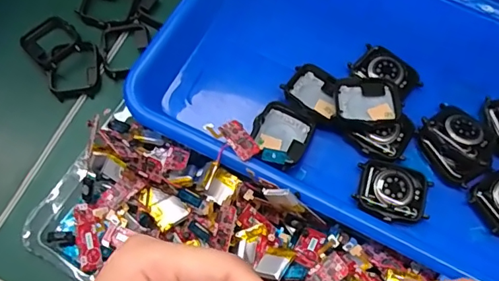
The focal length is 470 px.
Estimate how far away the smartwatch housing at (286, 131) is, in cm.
31.2
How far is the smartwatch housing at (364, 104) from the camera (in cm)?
31.6
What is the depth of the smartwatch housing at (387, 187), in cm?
29.7
